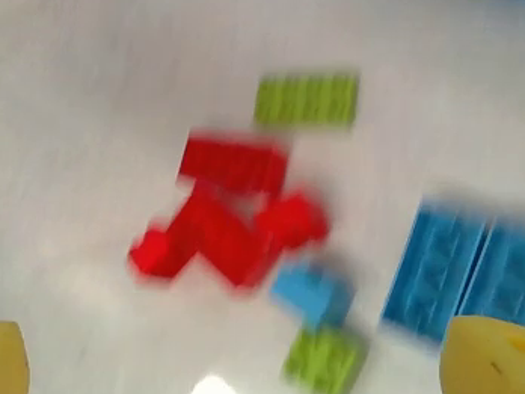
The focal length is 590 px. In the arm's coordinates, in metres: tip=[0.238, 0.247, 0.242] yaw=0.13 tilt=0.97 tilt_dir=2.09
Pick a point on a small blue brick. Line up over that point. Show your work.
Small blue brick: at (305, 286)
Spot straight below the gripper: (467, 367)
Offset right in the image ≈ -0.068 m
Offset up in the image ≈ 0.039 m
Image right, in the arm's axes = (cos(yaw), sin(yaw)) = (cos(0.13), sin(0.13)) = (0.992, 0.130)
Image up, in the arm's axes = (-sin(yaw), cos(yaw)) = (-0.130, 0.992)
Move = offset right · image right + offset up · image up = -0.068 · (0.992, 0.130) + 0.039 · (-0.130, 0.992) = (-0.073, 0.030) m
New position = tip + move = (0.238, 0.247) + (-0.073, 0.030) = (0.165, 0.277) m
Length of the move = √((-0.073)² + 0.030²) = 0.079 m
Lined up to begin with (within 0.02 m)? 0.079 ≥ 0.02, so no
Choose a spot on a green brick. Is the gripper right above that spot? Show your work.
Green brick: at (300, 100)
Spot straight below the gripper: (467, 367)
Offset right in the image ≈ -0.071 m
Offset up in the image ≈ 0.152 m
Image right, in the arm's axes = (cos(yaw), sin(yaw)) = (cos(0.13), sin(0.13)) = (0.992, 0.130)
Image up, in the arm's axes = (-sin(yaw), cos(yaw)) = (-0.130, 0.992)
Move = offset right · image right + offset up · image up = -0.071 · (0.992, 0.130) + 0.152 · (-0.130, 0.992) = (-0.090, 0.142) m
New position = tip + move = (0.238, 0.247) + (-0.090, 0.142) = (0.148, 0.389) m
Length of the move = √((-0.090)² + 0.142²) = 0.168 m
Lined up (within 0.02 m)? 0.168 ≥ 0.02, so no
